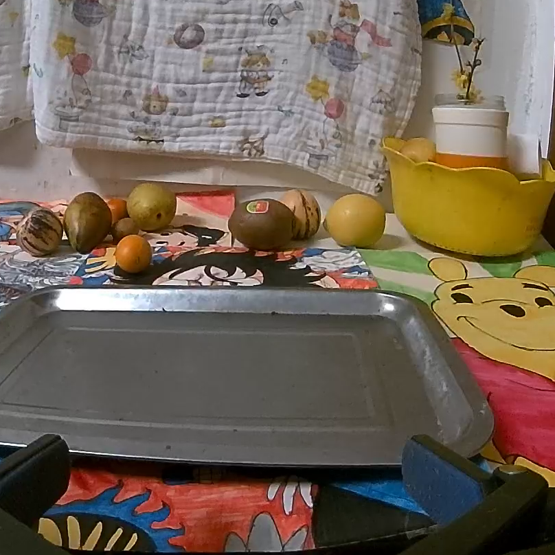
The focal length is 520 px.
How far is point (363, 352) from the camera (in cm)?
31.3
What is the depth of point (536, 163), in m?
0.479
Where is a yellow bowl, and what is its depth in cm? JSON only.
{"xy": [488, 212], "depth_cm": 44.0}
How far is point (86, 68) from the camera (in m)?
0.532
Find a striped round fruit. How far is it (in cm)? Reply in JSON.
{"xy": [41, 227], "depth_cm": 47.3}
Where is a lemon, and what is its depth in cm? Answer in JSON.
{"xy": [358, 218], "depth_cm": 49.6}
